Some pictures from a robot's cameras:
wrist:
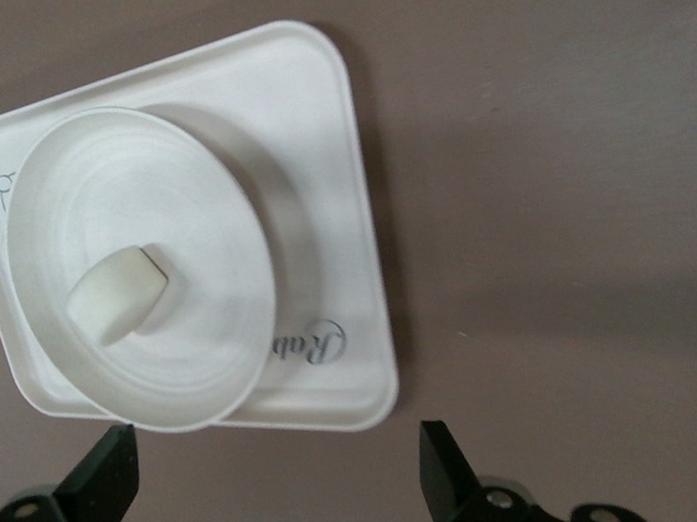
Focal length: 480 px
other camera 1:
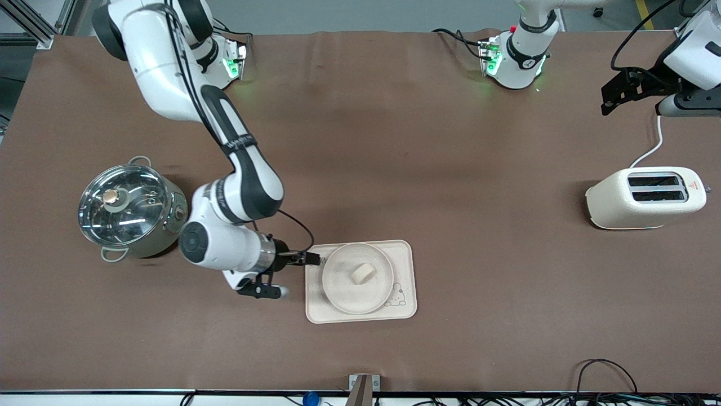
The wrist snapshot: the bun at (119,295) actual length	6.8 centimetres
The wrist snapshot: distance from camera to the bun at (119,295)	31.1 centimetres
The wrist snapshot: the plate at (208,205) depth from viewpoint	28.1 centimetres
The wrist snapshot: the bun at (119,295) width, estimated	4.7 centimetres
